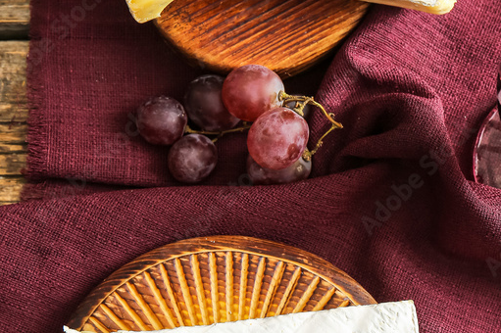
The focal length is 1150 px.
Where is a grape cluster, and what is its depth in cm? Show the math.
Pixel: (233, 114)
Opposite edges: (135, 119), (339, 125)
Size in the image = sqrt((339 - 135)^2 + (125 - 119)^2) = 204 px
Real size ≈ 8.1 cm
Distance from the camera = focal length * real size / size in the image = 1150 * 8.1 / 204 = 45.7 cm
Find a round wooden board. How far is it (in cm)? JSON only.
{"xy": [207, 302], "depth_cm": 43.4}
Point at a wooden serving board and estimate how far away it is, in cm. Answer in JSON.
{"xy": [305, 15], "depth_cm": 47.0}
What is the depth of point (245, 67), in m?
0.453
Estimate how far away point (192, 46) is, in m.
0.460
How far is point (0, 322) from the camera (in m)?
0.448
